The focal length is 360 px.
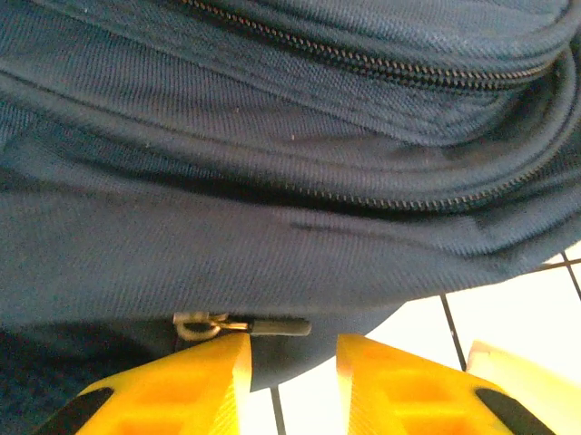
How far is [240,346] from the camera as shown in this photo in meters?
0.082

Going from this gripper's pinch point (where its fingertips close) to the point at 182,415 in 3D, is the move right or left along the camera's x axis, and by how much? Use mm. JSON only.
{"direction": "left", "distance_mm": 19}

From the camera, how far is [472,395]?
0.202 feet

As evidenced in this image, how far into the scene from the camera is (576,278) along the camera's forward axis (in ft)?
0.735

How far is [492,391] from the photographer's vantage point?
6.3cm

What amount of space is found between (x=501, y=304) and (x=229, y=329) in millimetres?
175

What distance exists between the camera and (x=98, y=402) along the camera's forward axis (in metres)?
0.060

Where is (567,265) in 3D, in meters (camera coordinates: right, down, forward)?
(0.177, 0.029, 0.225)

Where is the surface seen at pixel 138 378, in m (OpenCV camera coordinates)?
(-0.029, 0.031, 0.068)

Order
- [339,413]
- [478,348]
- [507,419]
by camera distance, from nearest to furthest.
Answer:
[507,419] < [339,413] < [478,348]

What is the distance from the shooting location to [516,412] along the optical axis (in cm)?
5.7

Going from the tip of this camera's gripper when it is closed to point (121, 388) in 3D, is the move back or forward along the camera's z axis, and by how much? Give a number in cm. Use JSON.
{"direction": "back", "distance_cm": 2.9}

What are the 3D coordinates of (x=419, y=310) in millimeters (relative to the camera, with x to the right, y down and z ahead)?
(68, 47, 186)

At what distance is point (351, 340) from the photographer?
0.085 meters

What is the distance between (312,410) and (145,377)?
0.108 meters

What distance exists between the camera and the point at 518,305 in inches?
8.06

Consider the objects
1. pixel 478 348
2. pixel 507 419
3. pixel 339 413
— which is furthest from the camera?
pixel 478 348

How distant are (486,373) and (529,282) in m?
0.068

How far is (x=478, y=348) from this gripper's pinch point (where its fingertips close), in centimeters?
13.8

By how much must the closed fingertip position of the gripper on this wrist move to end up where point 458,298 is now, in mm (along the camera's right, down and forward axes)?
(92, 9, 101)

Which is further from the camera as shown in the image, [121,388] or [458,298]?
[458,298]

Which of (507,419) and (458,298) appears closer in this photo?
(507,419)

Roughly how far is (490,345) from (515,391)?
0.025m

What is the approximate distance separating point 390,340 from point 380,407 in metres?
0.125

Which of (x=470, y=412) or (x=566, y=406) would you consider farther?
(x=566, y=406)

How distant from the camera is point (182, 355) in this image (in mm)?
77

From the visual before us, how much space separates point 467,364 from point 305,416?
9.0 cm
